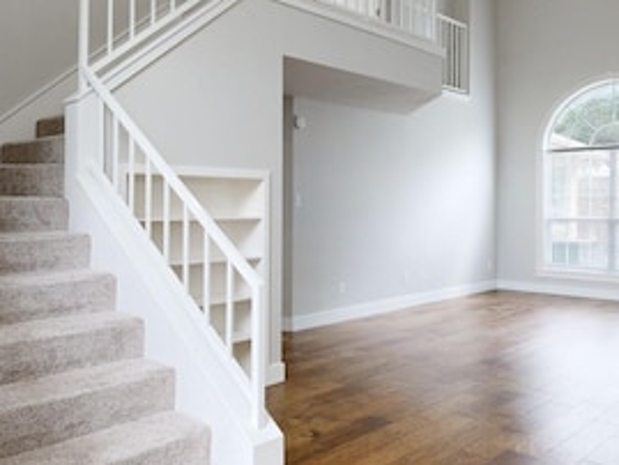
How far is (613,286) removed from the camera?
811 centimetres

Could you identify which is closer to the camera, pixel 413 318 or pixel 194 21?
pixel 194 21

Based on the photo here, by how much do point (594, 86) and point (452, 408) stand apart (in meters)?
5.89

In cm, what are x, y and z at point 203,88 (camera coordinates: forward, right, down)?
(357, -64, -85)

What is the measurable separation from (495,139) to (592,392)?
525 cm

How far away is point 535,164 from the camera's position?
338 inches

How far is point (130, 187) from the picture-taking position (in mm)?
2853

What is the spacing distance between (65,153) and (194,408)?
1567 millimetres

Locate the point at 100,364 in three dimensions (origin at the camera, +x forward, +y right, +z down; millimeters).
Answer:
(2469, -876, 546)

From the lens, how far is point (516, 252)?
880cm

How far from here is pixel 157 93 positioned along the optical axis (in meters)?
3.34

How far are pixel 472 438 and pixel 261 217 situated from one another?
5.75 feet

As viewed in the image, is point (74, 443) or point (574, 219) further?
point (574, 219)

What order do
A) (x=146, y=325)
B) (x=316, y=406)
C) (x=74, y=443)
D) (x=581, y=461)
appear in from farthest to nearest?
(x=316, y=406)
(x=581, y=461)
(x=146, y=325)
(x=74, y=443)

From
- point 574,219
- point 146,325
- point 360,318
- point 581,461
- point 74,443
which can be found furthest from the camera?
point 574,219

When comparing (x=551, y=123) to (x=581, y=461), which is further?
(x=551, y=123)

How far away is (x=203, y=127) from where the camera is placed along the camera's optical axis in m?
3.59

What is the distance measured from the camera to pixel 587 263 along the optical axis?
835 centimetres

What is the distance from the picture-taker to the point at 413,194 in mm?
7365

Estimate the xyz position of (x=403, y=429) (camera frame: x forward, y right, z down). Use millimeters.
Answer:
(3407, 466, 1034)

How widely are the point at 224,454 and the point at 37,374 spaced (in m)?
0.77

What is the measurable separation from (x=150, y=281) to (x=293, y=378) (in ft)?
6.31

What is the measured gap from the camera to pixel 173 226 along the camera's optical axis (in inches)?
145
